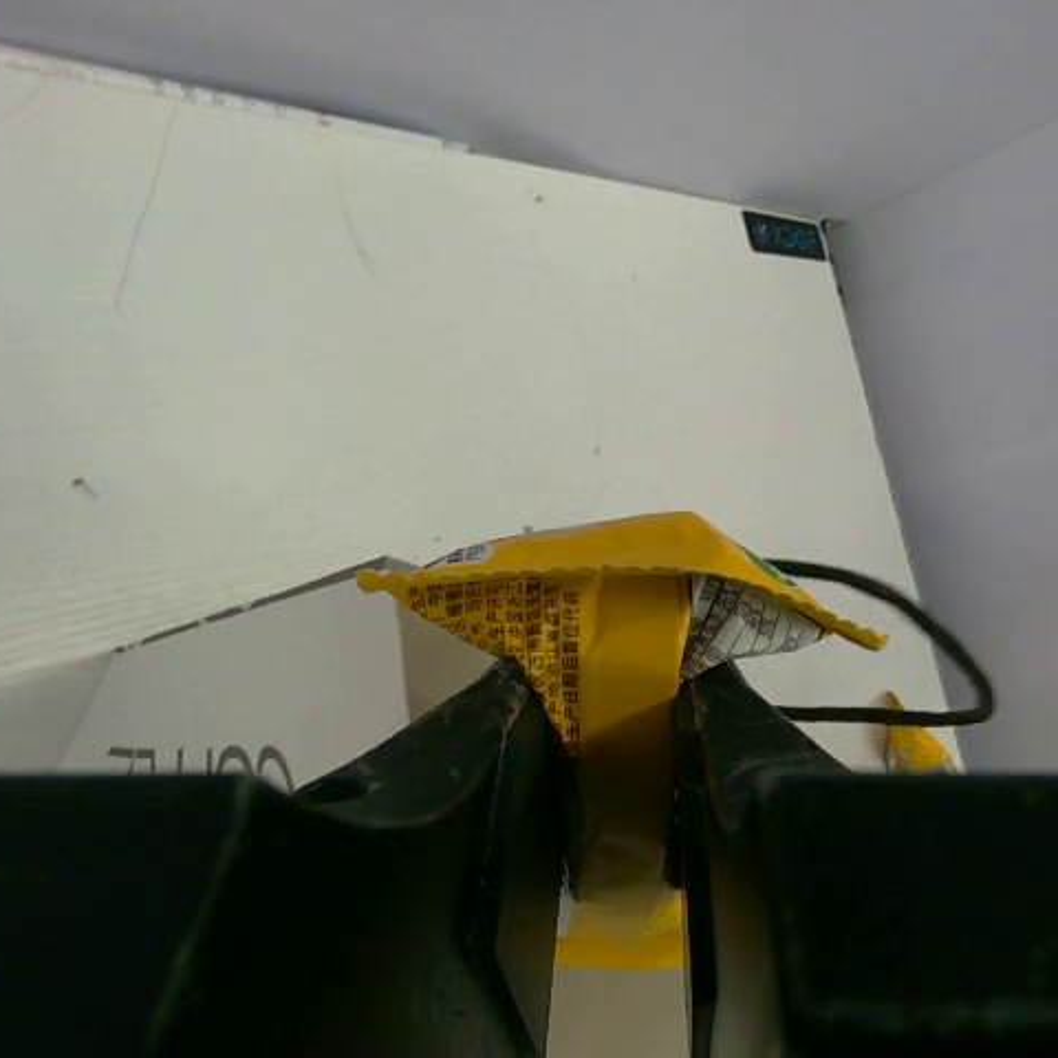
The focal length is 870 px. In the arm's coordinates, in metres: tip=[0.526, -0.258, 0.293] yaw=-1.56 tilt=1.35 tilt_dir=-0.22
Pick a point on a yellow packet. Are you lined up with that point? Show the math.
Yellow packet: at (613, 611)
Where the gripper would land if lowered straight down: (626, 634)
Error right in the image: about -0.026 m
Error up in the image: about -0.006 m (measured in the arm's xy plane; from this camera angle, the point appears above the landing spot)
Image right, in the arm's axes = (cos(yaw), sin(yaw)) = (cos(-1.56), sin(-1.56)) = (0.011, -1.000)
Image up, in the arm's axes = (-sin(yaw), cos(yaw)) = (1.000, 0.011)
Move = error right * image right + error up * image up = -0.026 * (0.011, -1.000) + (-0.006) * (1.000, 0.011) = (-0.006, 0.026) m
Goal = tip + move = (0.526, -0.258) + (-0.006, 0.026) = (0.520, -0.232) m
Length of the move = sqrt((-0.006)^2 + 0.026^2) = 0.027 m
Lined up (within 0.02 m)? 0.027 >= 0.02, so no
